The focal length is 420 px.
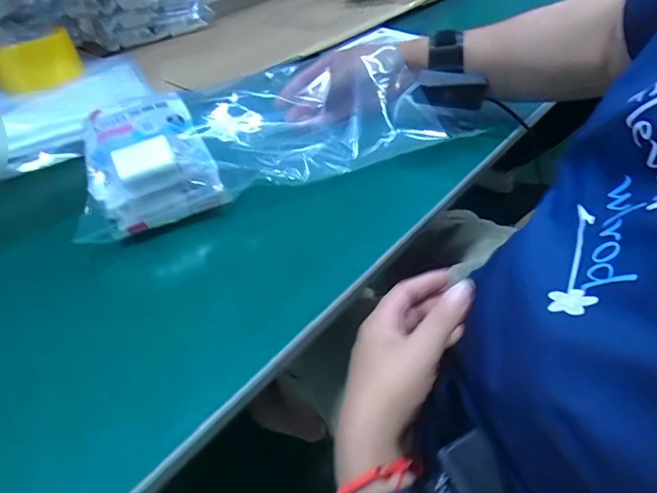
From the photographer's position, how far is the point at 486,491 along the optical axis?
224mm

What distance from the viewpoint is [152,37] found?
76.5 cm

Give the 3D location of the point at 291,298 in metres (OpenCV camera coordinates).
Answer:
(-0.041, 0.059, 0.474)

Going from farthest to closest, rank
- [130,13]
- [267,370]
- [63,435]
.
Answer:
1. [130,13]
2. [63,435]
3. [267,370]

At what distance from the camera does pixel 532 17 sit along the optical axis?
407 millimetres

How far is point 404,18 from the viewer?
73.5 centimetres

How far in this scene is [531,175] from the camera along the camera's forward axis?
79.7 centimetres

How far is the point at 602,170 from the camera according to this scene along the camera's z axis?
24.3 centimetres

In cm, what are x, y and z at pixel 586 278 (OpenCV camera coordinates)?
(11.9, 1.5, 19.3)

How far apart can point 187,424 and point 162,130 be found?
31.7 cm

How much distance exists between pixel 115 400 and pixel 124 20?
2.116 feet

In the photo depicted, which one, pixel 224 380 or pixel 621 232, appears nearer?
pixel 621 232

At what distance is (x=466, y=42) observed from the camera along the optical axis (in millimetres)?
428

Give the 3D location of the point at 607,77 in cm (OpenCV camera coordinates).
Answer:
(26.3, -15.8, 39.3)

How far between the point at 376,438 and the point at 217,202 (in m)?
0.239

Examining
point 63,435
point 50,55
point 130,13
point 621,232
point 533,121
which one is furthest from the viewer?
point 130,13

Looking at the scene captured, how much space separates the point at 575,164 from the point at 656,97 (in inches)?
2.90

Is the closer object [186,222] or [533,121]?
[186,222]

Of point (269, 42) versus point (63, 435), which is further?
point (269, 42)

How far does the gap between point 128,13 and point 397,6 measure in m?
0.465

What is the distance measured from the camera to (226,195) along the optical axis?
0.372 m

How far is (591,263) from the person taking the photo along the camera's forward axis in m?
0.201

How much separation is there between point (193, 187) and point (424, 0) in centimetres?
60.9
